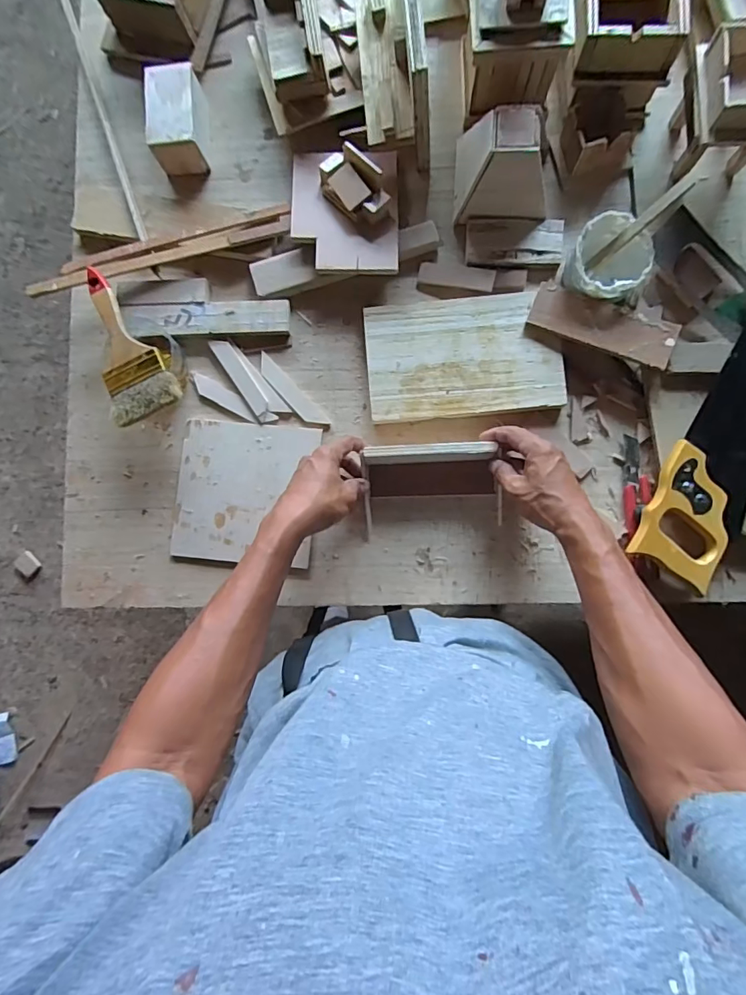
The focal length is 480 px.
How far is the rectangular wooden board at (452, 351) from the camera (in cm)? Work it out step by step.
Edge pixels: (367, 376), (563, 358)
True span parallel to the image plane ~ 24.0 cm
Span in pixels = sqrt((563 - 367)**2 + (376 - 358)**2) = 197 px
Depth = focal length * true span / span in pixels = 480 * 24.0 / 197 = 58.5 cm
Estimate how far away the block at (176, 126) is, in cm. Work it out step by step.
Edge pixels: (174, 63), (179, 176)
True span parallel to the image plane ~ 14.6 cm
Span in pixels = sqrt((179 - 174)**2 + (176 - 63)**2) = 113 px
Depth = focal length * true span / span in pixels = 480 * 14.6 / 113 = 62.0 cm
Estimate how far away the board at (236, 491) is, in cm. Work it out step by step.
Edge pixels: (183, 444), (321, 444)
True span parallel to the image plane ~ 17.1 cm
Span in pixels = 321 - 183 = 138 px
Depth = focal length * true span / span in pixels = 480 * 17.1 / 138 = 59.5 cm
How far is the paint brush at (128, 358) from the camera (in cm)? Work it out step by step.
Edge pixels: (91, 266), (131, 425)
True span parallel to the image plane ~ 19.0 cm
Span in pixels = sqrt((131 - 91)**2 + (425 - 266)**2) = 164 px
Depth = focal length * true span / span in pixels = 480 * 19.0 / 164 = 55.6 cm
